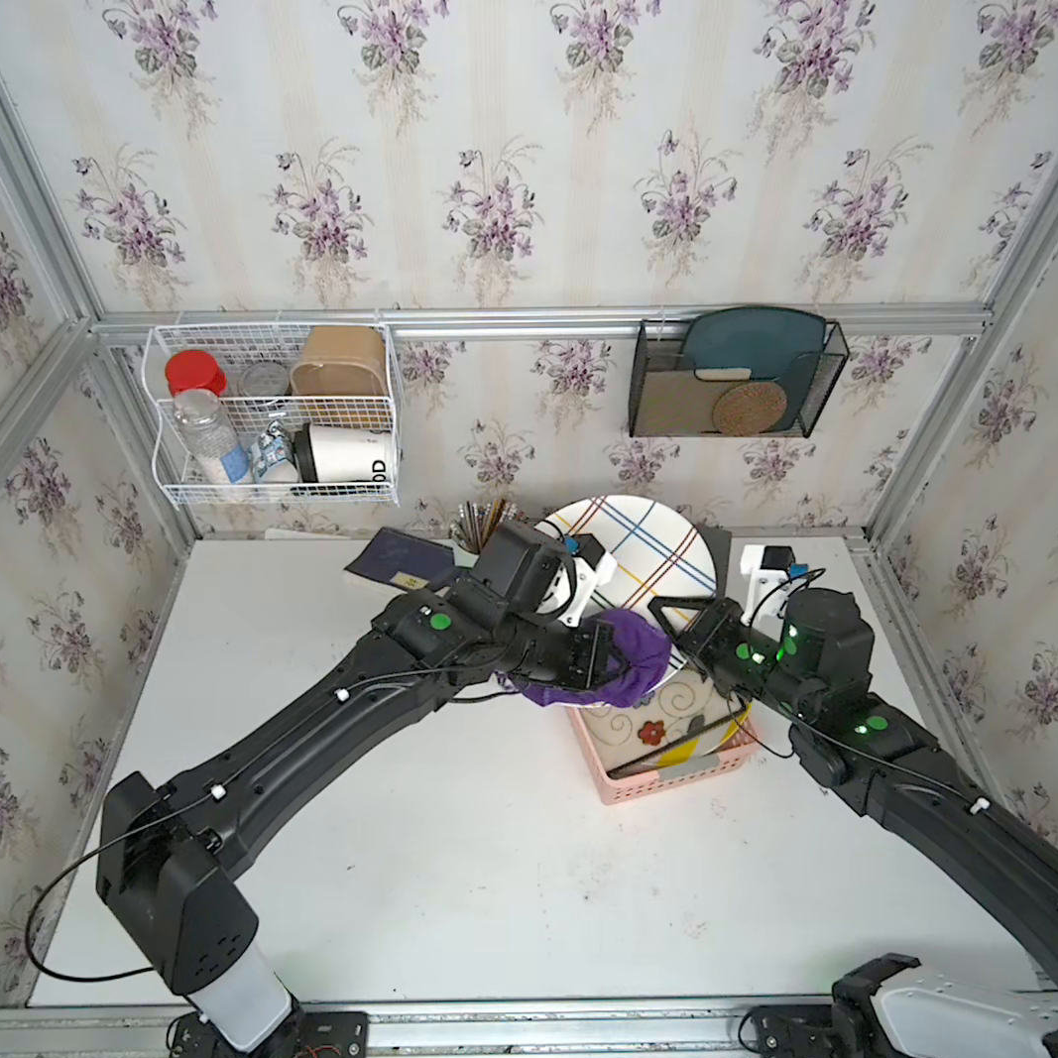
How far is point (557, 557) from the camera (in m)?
0.59
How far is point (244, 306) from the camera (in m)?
0.97
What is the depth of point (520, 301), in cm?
97.9
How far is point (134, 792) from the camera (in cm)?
43.9
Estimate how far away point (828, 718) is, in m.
0.59
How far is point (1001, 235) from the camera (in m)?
0.91
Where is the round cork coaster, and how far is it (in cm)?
(745, 408), 98.7 cm
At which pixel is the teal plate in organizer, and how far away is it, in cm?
(784, 348), 96.4 cm
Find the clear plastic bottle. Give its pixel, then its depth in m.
(196, 411), 0.868 m
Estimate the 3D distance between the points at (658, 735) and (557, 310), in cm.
58.4
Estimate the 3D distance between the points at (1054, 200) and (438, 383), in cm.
78.9
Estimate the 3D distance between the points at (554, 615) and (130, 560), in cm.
78.2
